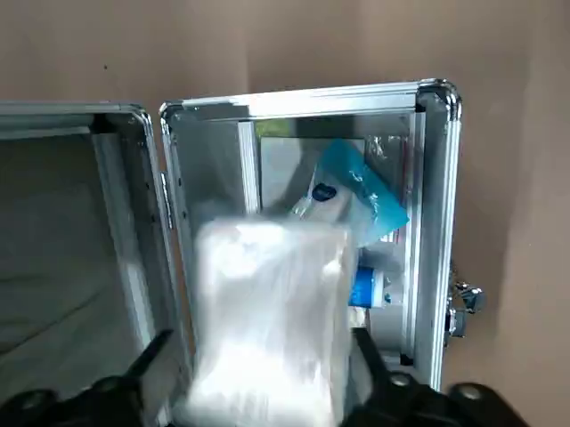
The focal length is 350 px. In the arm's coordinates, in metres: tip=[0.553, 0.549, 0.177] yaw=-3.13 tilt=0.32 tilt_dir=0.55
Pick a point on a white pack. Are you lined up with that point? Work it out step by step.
White pack: pixel (272, 311)
Spot straight below the gripper: (276, 318)
Offset right in the image: about -0.002 m
Offset up in the image: about 0.003 m
Image right, in the arm's axes = (cos(yaw), sin(yaw)) = (cos(-3.13), sin(-3.13)) = (-1.000, -0.012)
Image up, in the arm's axes = (-sin(yaw), cos(yaw)) = (0.012, -1.000)
Move = offset right * image right + offset up * image up = -0.002 * (-1.000, -0.012) + 0.003 * (0.012, -1.000) = (0.002, -0.003) m
New position = tip + move = (0.553, 0.549) + (0.002, -0.003) = (0.555, 0.546) m
Distance to move = sqrt(0.002^2 + (-0.003)^2) = 0.004 m
Lined up (within 0.02 m)? 0.004 < 0.02, so yes
